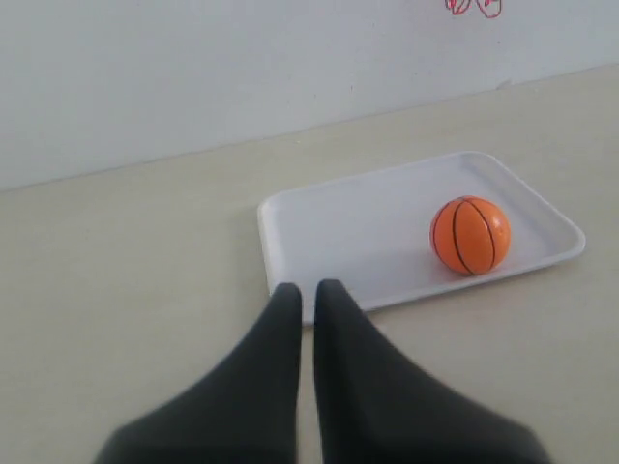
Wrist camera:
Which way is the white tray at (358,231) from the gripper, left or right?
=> right
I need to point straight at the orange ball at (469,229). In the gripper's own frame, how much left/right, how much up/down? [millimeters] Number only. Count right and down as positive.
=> 119, 67
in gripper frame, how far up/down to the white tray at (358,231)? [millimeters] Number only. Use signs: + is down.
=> 110
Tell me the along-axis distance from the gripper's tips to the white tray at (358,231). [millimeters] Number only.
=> 326
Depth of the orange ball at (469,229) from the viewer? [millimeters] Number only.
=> 357
